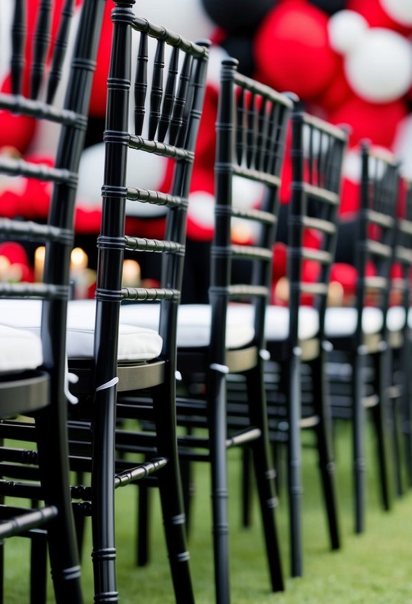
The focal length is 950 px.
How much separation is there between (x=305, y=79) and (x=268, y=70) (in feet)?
0.63

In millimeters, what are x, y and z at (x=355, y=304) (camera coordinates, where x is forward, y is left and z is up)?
(2335, -368, -5)

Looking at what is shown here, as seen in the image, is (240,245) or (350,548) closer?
(240,245)

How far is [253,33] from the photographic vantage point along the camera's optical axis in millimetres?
4869

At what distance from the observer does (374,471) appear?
3.27 meters

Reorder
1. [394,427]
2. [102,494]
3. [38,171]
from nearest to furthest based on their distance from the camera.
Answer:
[38,171], [102,494], [394,427]

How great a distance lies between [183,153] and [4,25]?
3.36 m

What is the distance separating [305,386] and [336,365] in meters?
1.52

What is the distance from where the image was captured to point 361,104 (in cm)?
481

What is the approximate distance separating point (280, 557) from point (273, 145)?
767mm

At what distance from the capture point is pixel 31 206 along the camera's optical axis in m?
4.25

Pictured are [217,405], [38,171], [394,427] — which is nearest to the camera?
[38,171]

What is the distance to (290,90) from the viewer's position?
478cm

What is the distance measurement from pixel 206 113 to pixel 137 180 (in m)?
3.46

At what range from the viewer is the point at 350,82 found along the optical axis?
4709 mm

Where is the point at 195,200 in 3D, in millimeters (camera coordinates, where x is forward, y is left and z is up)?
(4338, 48, 466)

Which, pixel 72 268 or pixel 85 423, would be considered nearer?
pixel 85 423

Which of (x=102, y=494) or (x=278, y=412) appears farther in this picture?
(x=278, y=412)

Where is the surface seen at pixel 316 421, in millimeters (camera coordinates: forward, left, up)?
(2065, -240, -262)

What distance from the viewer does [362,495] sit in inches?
90.8

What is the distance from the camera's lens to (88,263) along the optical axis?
4393 mm

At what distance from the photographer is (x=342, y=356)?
4.57 m

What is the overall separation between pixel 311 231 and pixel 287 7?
1.11 metres
